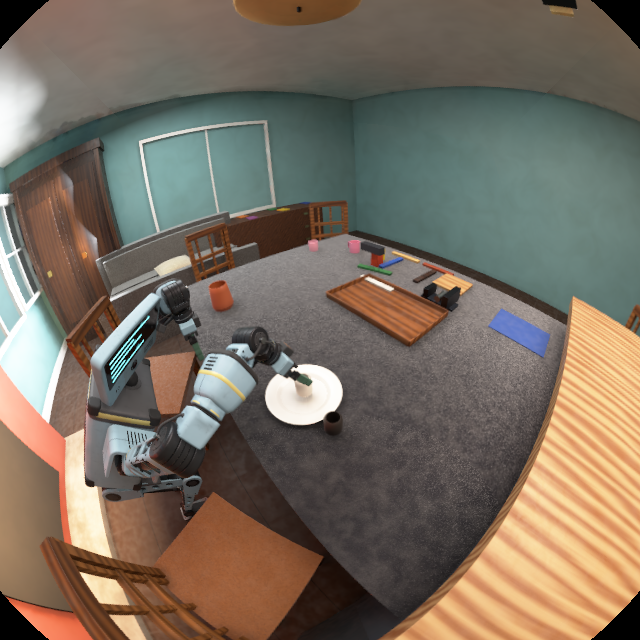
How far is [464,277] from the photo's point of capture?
4.856ft

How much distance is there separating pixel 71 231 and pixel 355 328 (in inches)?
130.36

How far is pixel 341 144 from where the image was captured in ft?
12.750

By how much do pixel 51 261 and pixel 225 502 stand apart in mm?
3309

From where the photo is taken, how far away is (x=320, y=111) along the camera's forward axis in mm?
3316

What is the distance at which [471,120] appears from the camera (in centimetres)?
222.7

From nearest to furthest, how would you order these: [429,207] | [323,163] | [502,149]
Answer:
[502,149]
[429,207]
[323,163]

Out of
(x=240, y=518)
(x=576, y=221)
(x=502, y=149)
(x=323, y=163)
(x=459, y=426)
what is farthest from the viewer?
(x=323, y=163)

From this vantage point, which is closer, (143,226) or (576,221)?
(576,221)

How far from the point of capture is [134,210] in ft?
8.150

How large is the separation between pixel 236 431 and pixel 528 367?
169.6cm

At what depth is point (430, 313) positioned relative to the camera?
1.159 meters

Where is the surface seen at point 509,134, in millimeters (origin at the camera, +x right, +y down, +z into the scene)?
(2403, -2353, 1934)

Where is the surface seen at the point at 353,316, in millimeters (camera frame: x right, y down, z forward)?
(159, -17, 1191)

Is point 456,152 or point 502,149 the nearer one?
point 502,149

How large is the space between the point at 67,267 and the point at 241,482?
3.108 meters

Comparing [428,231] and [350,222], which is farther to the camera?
[350,222]

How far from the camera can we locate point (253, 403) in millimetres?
809

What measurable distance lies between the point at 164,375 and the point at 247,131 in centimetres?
347.1

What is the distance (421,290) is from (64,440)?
9.812ft

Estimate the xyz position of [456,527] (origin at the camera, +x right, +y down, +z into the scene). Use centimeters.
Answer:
(34.2, 52.1, 41.6)

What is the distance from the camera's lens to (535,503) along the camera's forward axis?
27.5 cm

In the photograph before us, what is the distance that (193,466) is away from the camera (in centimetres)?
39.1
